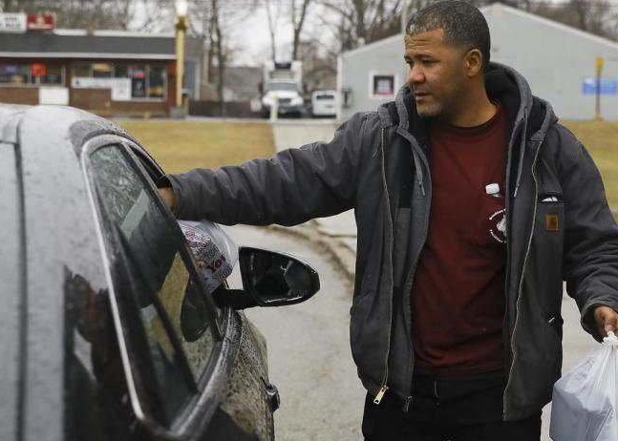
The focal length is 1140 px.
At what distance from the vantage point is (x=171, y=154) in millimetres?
29733

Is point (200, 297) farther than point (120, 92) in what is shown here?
No

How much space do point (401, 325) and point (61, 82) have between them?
49878 mm

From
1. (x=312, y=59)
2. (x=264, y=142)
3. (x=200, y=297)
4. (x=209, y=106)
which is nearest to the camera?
(x=200, y=297)

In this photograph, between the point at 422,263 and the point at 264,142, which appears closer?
the point at 422,263

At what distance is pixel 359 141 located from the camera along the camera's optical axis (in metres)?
3.22

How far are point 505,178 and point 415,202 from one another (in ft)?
0.80

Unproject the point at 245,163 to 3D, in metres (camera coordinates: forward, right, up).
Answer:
(3.37, -0.19, 0.17)

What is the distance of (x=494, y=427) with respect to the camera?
3.11 m

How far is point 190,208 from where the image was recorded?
3.12 meters

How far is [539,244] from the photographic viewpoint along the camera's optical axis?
3034mm

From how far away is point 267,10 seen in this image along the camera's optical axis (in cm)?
7323

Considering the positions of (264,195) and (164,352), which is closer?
(164,352)

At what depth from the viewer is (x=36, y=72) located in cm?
5094

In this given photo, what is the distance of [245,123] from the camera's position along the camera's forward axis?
39668 mm

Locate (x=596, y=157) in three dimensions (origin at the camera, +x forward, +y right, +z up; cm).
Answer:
(3191, 795, 175)

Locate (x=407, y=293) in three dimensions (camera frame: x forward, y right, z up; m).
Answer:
(3.08, 0.27, -0.20)

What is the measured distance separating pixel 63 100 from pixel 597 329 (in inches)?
1898

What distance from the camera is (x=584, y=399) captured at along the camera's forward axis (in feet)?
9.88

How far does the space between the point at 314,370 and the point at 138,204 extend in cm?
497

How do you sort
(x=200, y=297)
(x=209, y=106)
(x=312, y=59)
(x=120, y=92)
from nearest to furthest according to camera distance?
(x=200, y=297) → (x=120, y=92) → (x=209, y=106) → (x=312, y=59)

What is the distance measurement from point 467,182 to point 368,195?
278 mm

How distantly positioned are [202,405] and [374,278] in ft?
3.76
